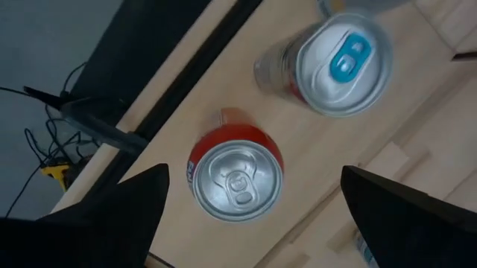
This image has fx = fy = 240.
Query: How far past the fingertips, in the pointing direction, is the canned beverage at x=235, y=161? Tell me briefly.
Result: Roughly 31 millimetres ahead of the tips.
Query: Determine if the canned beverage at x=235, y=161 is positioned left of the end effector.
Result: Yes
